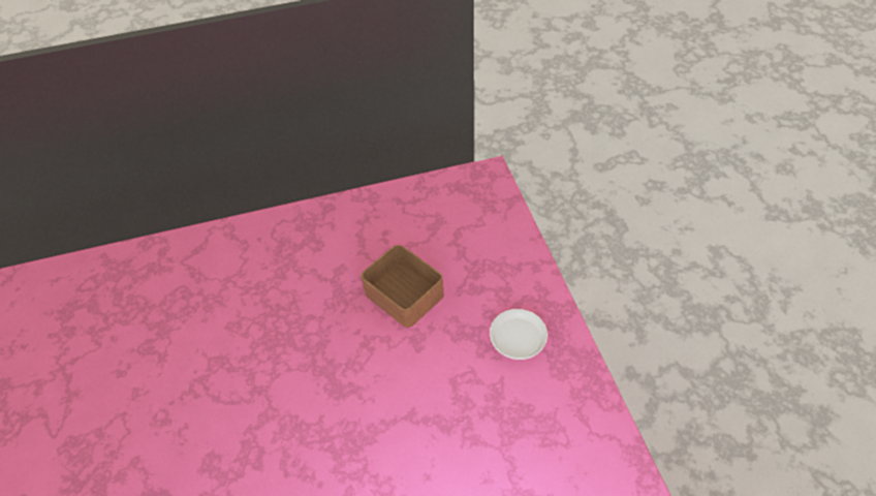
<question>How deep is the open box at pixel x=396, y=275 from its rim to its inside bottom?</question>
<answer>roughly 0.049 meters</answer>
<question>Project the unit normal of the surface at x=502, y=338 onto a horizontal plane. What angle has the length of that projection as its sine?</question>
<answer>roughly 0°</answer>
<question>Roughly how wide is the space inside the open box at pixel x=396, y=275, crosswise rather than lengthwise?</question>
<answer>roughly 0.090 meters</answer>
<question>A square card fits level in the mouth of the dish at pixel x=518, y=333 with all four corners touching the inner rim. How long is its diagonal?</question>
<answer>roughly 0.090 meters</answer>
